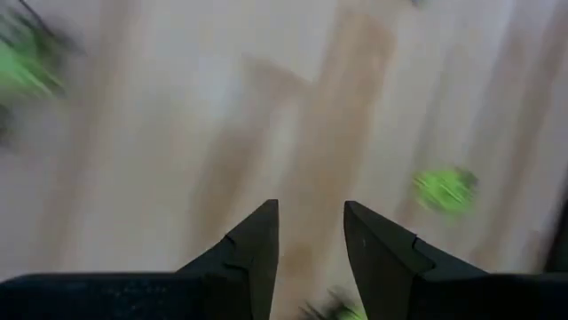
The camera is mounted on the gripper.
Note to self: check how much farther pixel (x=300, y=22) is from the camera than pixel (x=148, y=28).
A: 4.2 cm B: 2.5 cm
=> B
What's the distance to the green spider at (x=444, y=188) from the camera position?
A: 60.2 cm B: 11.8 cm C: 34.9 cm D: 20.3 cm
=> D
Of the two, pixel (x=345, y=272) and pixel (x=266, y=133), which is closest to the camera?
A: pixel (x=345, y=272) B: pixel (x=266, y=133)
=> B
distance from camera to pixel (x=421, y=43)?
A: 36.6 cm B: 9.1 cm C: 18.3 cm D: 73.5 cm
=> C
